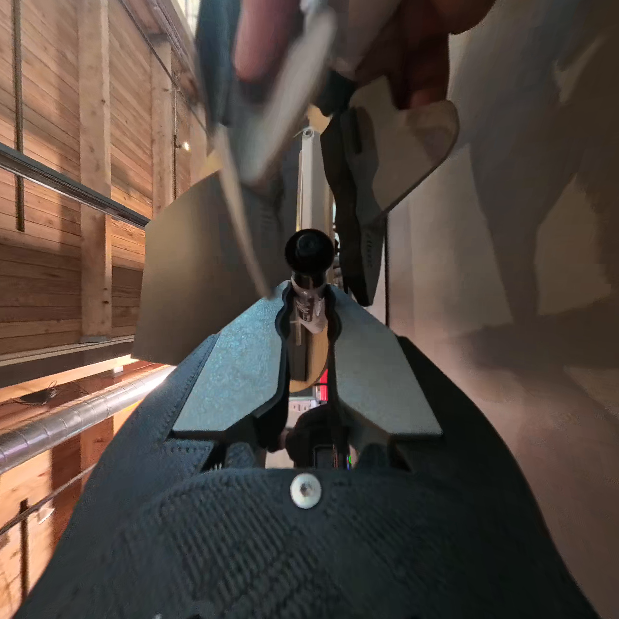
[INFO] the black cap at (308,254) depth value (meters): 0.09
[INFO] the surface at (450,442) depth (meters): 0.06
[INFO] range the black cap at (308,254) to the surface at (4,41) (meters): 3.95
[INFO] range to the dark board at (181,268) (meters): 0.43
[INFO] farther from camera (the metal duct at (67,428) vs the surface at (4,41)): surface at (4,41)
